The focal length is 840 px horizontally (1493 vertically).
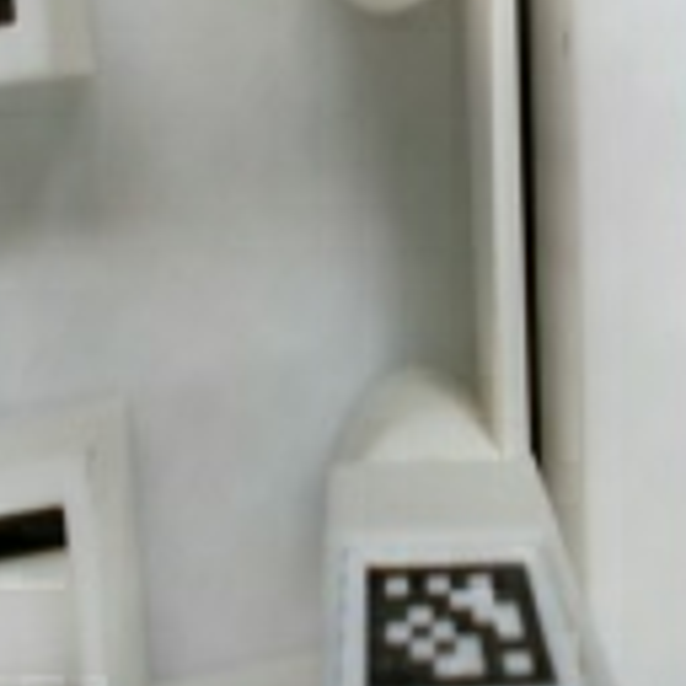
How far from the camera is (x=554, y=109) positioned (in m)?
0.126

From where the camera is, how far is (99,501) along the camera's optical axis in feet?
0.441

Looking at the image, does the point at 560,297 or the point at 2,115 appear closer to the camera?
the point at 560,297

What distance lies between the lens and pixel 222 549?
157 millimetres

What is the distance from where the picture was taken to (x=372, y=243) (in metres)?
0.152

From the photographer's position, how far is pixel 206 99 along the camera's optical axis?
0.490ft

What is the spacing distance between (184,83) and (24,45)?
0.105 feet

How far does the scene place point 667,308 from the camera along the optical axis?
12.6 cm

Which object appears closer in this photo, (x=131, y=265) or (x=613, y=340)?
(x=613, y=340)

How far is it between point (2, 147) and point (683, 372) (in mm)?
114

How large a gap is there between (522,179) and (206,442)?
0.062 metres

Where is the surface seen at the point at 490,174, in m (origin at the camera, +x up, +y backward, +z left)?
(0.015, -0.131, -0.023)

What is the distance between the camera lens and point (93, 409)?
148 millimetres

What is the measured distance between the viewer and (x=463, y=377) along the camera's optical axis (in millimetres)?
155

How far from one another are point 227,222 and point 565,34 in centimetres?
6.1

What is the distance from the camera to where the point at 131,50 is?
14.9 cm

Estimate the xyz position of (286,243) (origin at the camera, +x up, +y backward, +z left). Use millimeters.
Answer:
(10, -152, 10)

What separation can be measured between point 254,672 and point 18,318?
54 millimetres

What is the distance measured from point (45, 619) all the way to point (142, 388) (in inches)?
1.08

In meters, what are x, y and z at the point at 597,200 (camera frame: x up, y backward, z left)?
(0.012, -0.125, -0.038)
